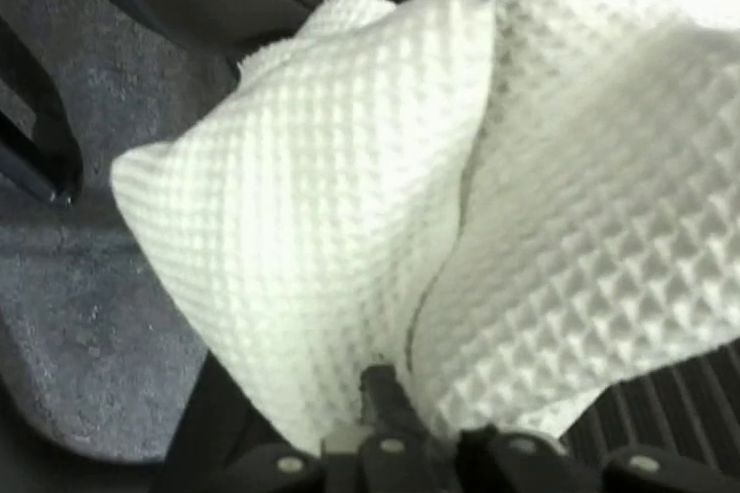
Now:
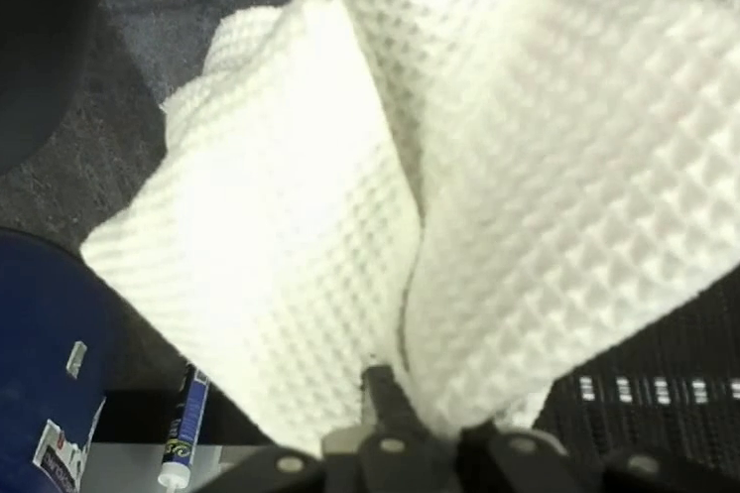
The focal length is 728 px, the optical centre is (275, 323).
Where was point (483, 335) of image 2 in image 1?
moved
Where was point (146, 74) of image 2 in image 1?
[3, 312]
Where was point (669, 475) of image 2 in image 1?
on the gripper
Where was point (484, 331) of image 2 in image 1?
moved
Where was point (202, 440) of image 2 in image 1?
out of view
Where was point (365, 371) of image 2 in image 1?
moved
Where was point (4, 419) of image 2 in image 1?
out of view
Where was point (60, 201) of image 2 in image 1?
out of view
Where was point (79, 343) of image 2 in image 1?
out of view
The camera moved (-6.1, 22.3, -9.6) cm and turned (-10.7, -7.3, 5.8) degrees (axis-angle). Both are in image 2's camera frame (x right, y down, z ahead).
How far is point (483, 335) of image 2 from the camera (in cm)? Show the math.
In image 1: it moved, so can't triangulate
Estimated depth: about 13.9 cm
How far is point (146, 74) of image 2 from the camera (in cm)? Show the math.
In image 1: (3, 312)
Lens distortion: small
Corrected for the turn = (3, 312) rotated by (10.7, 7.3, -5.8) degrees = (94, 200)
Parallax in y = 200 - 74 = 126 px
Pixels from centre = 200 - 323 = -123 px
Depth = (focal length * move down - pixels from centre * move ahead) / parallax = (728 * 22.3 - (-123) * (-9.6)) / 126 = (16234.4 - 1180.8) / 126 = 15053.6 / 126 = 119.5 cm
